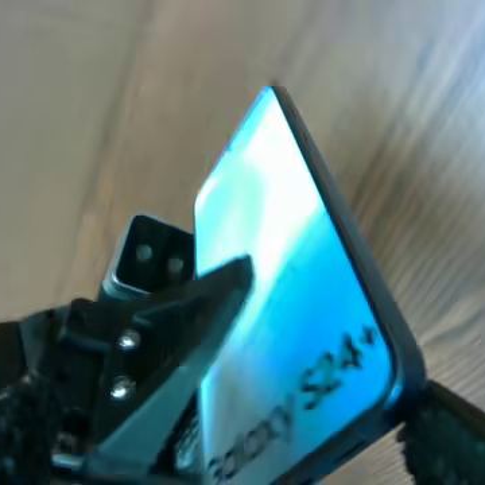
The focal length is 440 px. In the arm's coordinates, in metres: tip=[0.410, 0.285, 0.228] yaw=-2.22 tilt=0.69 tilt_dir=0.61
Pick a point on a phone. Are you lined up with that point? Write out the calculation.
Phone: pixel (284, 256)
Spot straight below the gripper: (292, 362)
Error right in the image ≈ -0.017 m
Error up in the image ≈ 0.021 m
Image right, in the arm's axes = (cos(yaw), sin(yaw)) = (cos(-2.22), sin(-2.22)) = (-0.605, -0.797)
Image up, in the arm's axes = (-sin(yaw), cos(yaw)) = (0.797, -0.605)
Move = error right × image right + error up × image up = -0.017 × (-0.605, -0.797) + 0.021 × (0.797, -0.605) = (0.027, 0.001) m
Goal = tip + move = (0.410, 0.285) + (0.027, 0.001) = (0.437, 0.286) m
Length of the move = √(0.027² + 0.001²) = 0.027 m
Lined up (within 0.02 m)? 0.027 ≥ 0.02, so no
